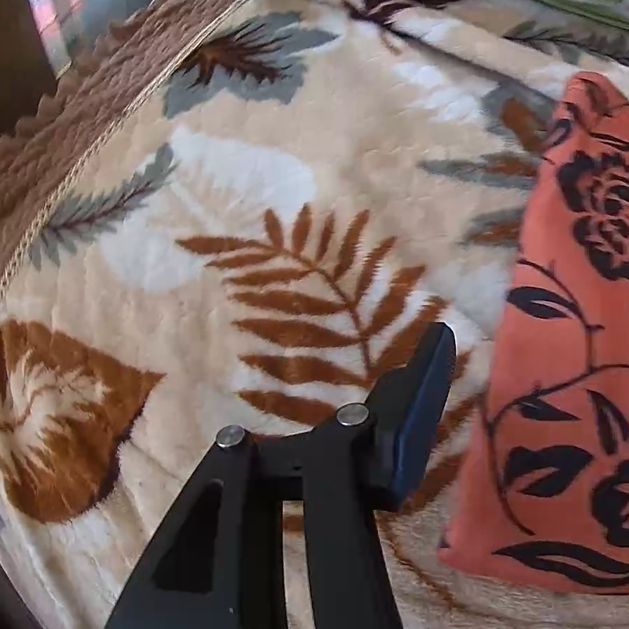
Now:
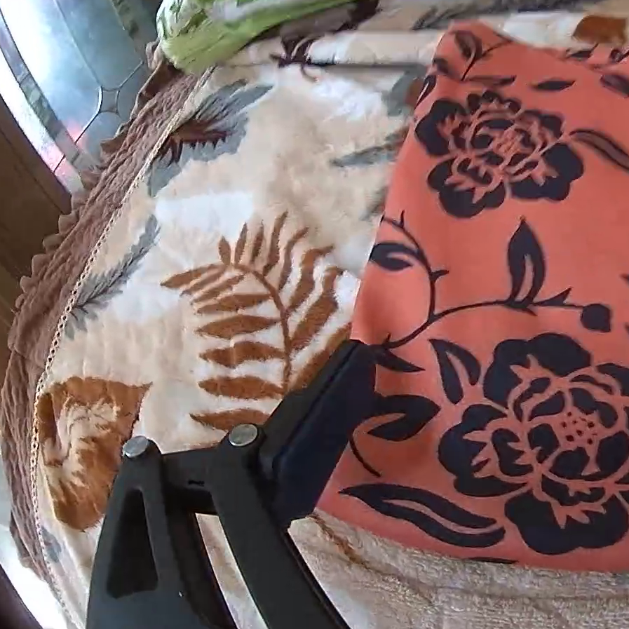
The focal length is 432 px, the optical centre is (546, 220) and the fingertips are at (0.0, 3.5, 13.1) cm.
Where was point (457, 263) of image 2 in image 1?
[604, 325]
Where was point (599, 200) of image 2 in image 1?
out of view
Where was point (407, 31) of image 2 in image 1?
[504, 38]
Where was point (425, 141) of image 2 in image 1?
[564, 190]
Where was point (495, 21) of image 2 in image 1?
[600, 66]
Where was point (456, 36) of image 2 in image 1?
[587, 85]
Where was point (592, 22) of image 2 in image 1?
out of view
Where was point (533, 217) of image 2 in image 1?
out of view
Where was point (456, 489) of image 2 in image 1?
[607, 541]
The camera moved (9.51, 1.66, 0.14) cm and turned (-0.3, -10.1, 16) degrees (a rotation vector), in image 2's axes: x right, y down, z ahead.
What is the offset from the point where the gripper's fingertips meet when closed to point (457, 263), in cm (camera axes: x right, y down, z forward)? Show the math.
Match in image 1: (604, 325)
Lens distortion: small
Without the rotation = (604, 325) rotated by (0.3, 10.1, -16) degrees = (711, 296)
Parallax in x = 711 - 457 = 254 px
Pixels from centre = 711 - 546 = 165 px
Depth = (focal length × move right - pixels from centre × move ahead) / parallax = (432 × 9.51 - 165 × 0.14) / 254 = (4108.32 - 23.1) / 254 = 4085.22 / 254 = 16.1 cm
Right of the camera = (x - centre x) × depth / focal length = (457 - 546) × 16.1 / 432 = -3.3 cm
Down from the camera = (y - centre y) × depth / focal length = (263 - 220) × 16.1 / 432 = 1.6 cm
Offset = (right, down, depth) - fingertips = (-3.3, 1.6, 16.1) - (0.0, 3.5, 13.1) = (-3.3, -1.9, 3.0) cm
Between the fingers? no
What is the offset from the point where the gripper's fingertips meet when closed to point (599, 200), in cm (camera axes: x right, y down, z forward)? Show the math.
Match in image 1: out of view, so can't triangulate
Estimated depth ≈ 17.5 cm
Right of the camera = (x - centre x) × depth / focal length = (599 - 546) × 17.5 / 432 = 2.1 cm
Down from the camera = (y - centre y) × depth / focal length = (200 - 220) × 17.5 / 432 = -0.8 cm
Offset = (right, down, depth) - fingertips = (2.1, -0.8, 17.5) - (0.0, 3.5, 13.1) = (2.1, -4.3, 4.4) cm
Between the fingers? no
